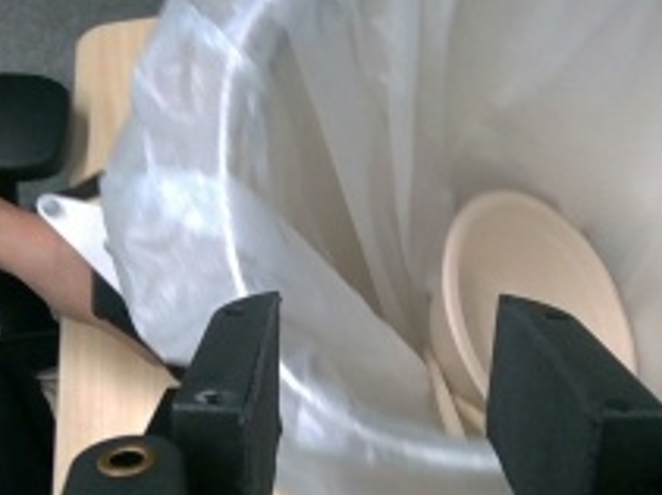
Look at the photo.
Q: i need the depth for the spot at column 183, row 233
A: ~7.1 inches.
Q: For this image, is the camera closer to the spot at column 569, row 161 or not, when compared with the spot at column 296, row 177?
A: No.
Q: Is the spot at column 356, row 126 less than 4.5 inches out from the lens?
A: No.
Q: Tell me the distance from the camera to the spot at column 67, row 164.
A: ~19.5 inches.
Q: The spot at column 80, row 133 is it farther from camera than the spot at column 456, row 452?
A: Yes.
